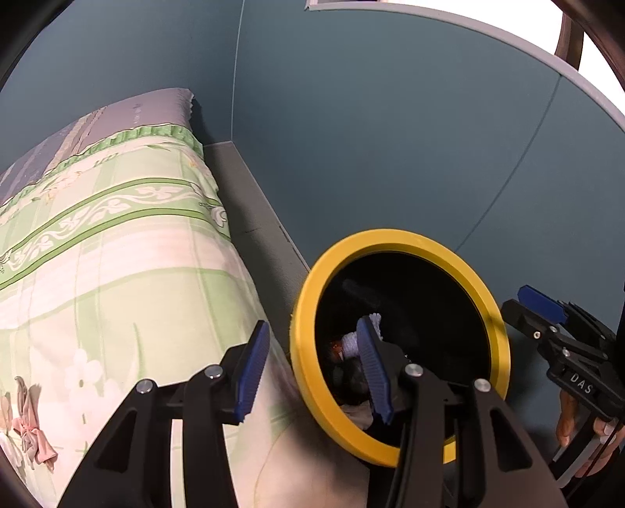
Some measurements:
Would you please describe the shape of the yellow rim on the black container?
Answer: The yellow rim is round, like a ring.
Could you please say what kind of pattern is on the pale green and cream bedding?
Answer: Flowers, bands and white scrollwork
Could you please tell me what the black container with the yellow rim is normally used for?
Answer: Holding rubbish
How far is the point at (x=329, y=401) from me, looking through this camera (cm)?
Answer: It's about 16.1 centimetres away.
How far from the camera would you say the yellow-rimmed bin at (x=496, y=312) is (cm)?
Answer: 24.3 centimetres or so.
